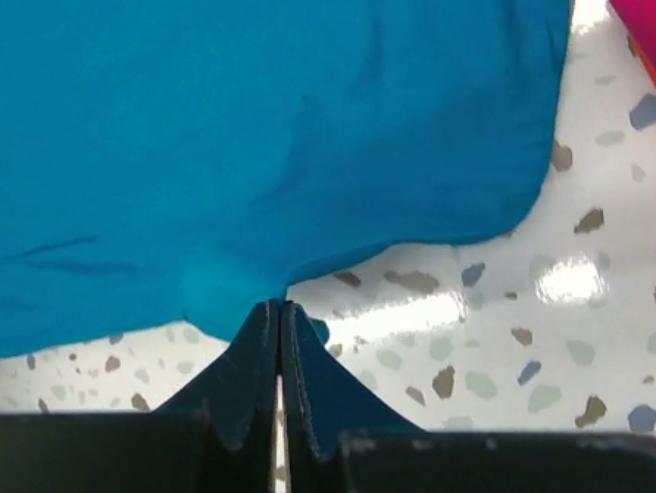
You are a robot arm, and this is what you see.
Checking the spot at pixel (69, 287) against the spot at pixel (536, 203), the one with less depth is the spot at pixel (536, 203).
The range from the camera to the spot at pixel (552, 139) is 28cm.
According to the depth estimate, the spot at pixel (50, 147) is 43cm from the camera.
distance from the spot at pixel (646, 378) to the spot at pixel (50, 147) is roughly 42cm
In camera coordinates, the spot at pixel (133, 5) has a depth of 37cm.
